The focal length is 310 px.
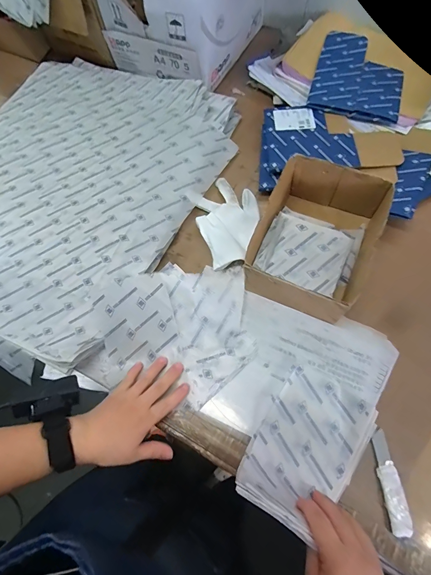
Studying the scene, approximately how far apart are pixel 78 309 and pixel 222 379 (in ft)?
0.80

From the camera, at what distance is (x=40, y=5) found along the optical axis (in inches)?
23.44

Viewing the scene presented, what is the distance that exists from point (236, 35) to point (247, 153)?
25.8 cm

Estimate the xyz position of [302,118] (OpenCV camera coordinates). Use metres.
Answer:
(0.167, -0.324, 0.596)

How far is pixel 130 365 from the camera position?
464 mm

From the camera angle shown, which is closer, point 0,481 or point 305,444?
point 0,481

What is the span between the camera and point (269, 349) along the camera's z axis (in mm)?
461

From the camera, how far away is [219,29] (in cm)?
57.7

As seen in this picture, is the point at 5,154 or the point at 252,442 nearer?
the point at 252,442

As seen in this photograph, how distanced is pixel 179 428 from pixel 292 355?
19.0 centimetres

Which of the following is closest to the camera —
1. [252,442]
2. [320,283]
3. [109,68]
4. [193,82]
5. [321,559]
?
[321,559]

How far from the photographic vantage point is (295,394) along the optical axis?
0.42m

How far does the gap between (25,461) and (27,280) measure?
0.29m

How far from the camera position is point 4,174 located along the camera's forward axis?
59.7 centimetres

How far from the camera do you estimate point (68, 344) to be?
0.45 meters

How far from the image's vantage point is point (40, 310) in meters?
0.48

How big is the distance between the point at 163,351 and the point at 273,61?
656mm

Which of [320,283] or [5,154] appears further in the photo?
[5,154]

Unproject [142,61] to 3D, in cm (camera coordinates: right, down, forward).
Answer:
(-15.6, -48.2, 66.3)

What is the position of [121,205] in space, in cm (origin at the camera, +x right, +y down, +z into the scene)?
(-16.5, -14.4, 54.8)

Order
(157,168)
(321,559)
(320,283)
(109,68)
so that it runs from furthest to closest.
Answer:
(109,68) > (157,168) > (320,283) > (321,559)

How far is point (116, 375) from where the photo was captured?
46.1cm

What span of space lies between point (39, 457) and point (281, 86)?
75.6 centimetres
